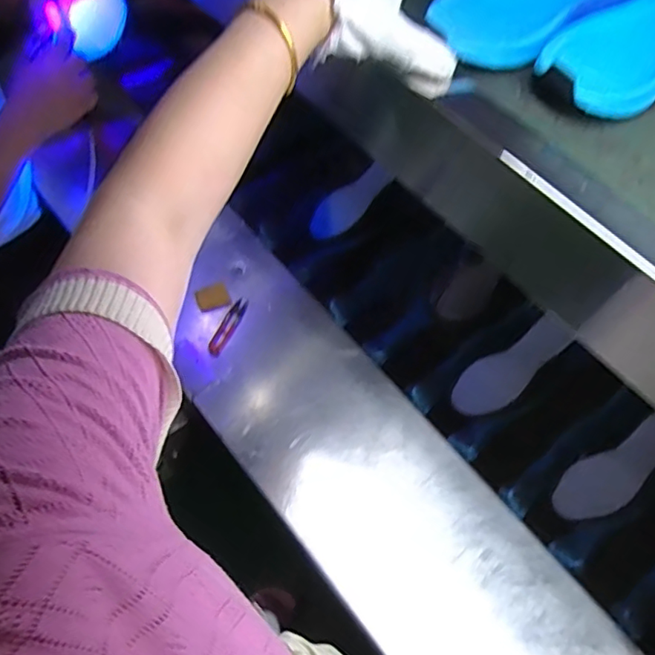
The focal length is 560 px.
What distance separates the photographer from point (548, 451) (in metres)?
0.813

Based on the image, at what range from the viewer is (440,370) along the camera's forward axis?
891 millimetres

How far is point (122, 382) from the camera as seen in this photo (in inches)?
9.20

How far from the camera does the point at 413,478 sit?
0.744 metres

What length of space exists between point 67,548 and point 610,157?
459mm

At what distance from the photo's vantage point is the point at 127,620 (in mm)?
185

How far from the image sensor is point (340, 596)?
25.98 inches

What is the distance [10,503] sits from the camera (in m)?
0.169

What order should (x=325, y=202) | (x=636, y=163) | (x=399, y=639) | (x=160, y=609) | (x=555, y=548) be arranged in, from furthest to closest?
(x=325, y=202) > (x=555, y=548) > (x=399, y=639) > (x=636, y=163) > (x=160, y=609)

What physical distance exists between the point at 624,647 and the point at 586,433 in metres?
0.270

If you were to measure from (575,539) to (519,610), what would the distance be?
6.11 inches

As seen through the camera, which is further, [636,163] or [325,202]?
[325,202]

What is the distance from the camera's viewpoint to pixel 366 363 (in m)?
0.830

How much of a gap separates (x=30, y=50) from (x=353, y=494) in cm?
77.7

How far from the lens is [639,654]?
66.0cm

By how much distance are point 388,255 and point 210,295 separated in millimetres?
307

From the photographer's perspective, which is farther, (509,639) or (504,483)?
(504,483)

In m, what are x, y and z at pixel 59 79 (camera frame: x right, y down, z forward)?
(-0.395, -0.359, 0.818)

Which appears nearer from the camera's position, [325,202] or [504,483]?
[504,483]

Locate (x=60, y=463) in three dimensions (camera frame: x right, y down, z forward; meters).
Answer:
(-0.094, 0.048, 0.188)

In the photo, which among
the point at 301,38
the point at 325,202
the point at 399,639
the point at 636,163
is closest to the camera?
the point at 301,38

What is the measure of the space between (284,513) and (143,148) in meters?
0.507

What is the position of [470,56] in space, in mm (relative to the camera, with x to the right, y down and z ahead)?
(113, -215, 473)
